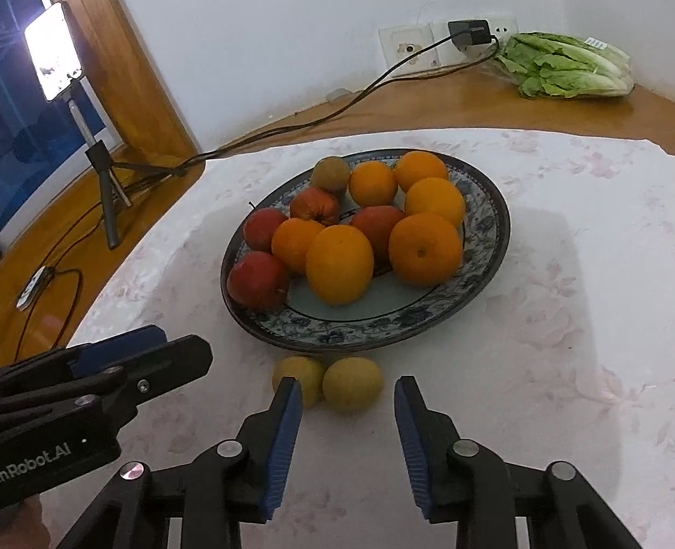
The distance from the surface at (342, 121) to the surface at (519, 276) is 315 mm.
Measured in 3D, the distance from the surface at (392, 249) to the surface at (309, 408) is 83 mm.
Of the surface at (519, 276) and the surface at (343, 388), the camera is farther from the surface at (519, 276).
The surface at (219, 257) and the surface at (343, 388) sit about 166 mm from each other.
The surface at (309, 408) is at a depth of 143 mm.
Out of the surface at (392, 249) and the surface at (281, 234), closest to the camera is the surface at (392, 249).
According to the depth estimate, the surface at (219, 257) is 248 mm from the camera.
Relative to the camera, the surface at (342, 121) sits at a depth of 389 mm.
